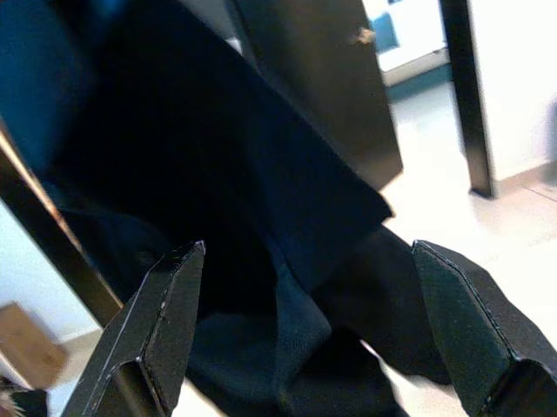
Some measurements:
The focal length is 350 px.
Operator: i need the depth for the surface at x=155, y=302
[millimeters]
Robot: ~76 mm
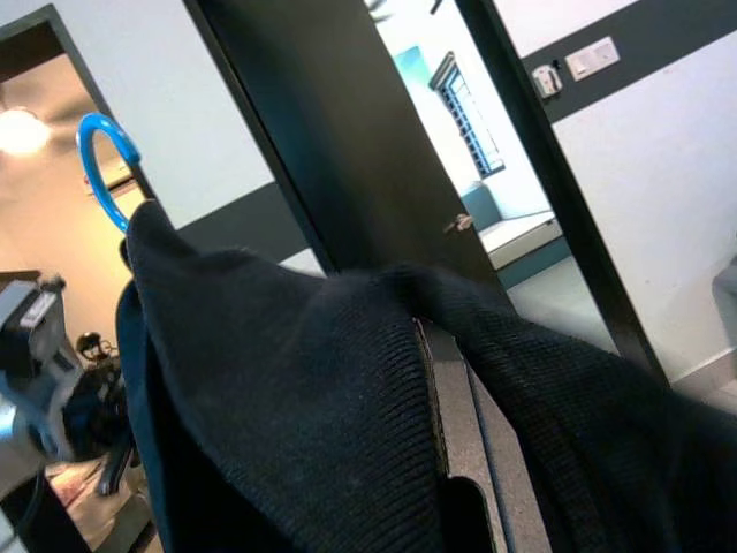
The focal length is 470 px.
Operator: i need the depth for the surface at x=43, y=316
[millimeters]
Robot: ~278 mm
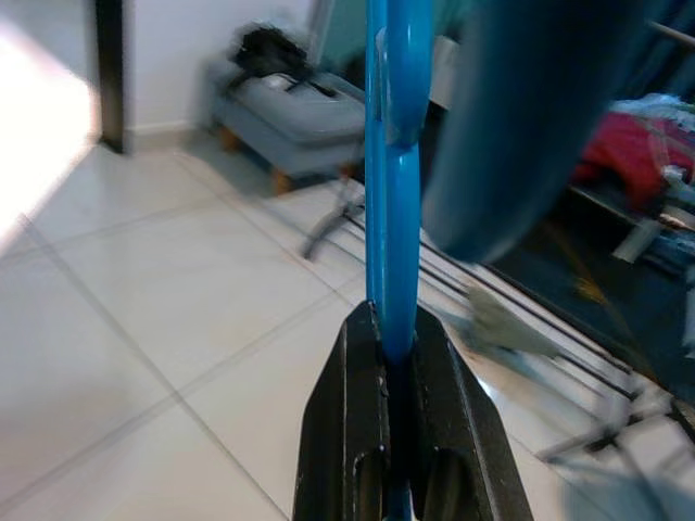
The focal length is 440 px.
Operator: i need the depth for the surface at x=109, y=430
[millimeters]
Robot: ~819 mm
